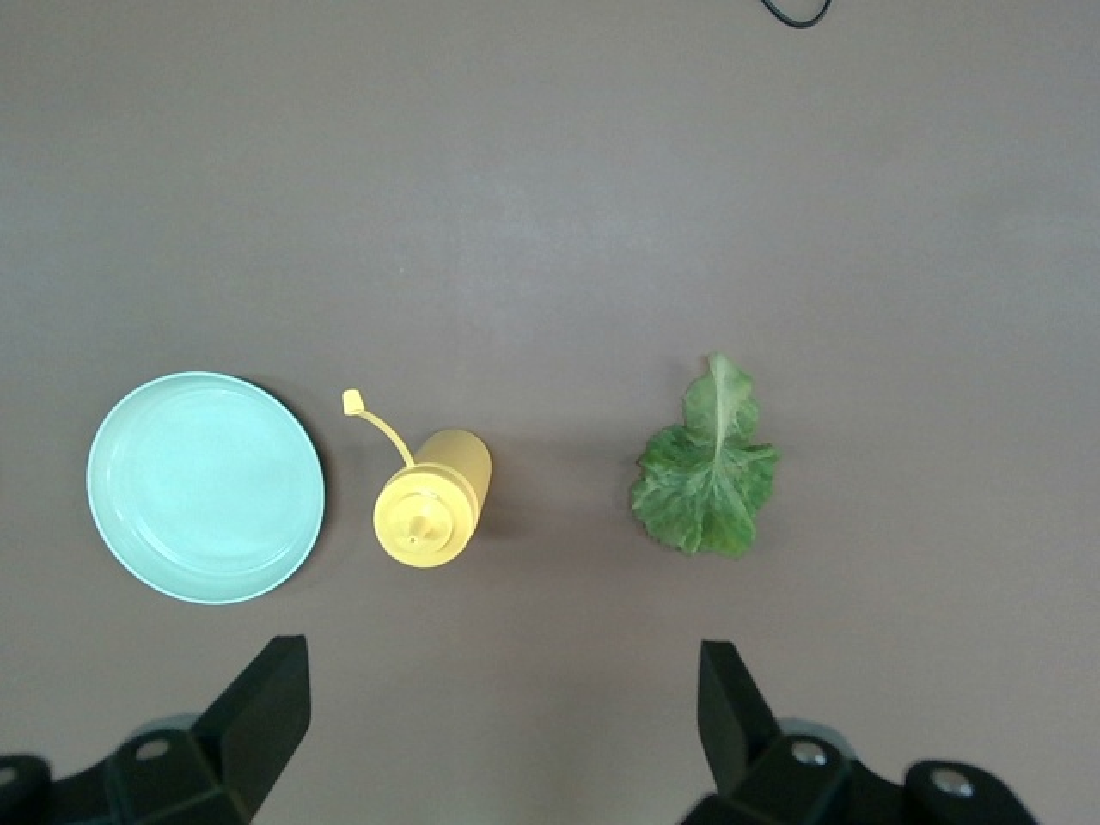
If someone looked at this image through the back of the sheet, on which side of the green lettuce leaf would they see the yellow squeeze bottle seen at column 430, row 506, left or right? right
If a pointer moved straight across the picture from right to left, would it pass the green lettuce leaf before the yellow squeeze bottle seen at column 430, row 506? yes
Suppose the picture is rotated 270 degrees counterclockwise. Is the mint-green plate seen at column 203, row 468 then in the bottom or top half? top
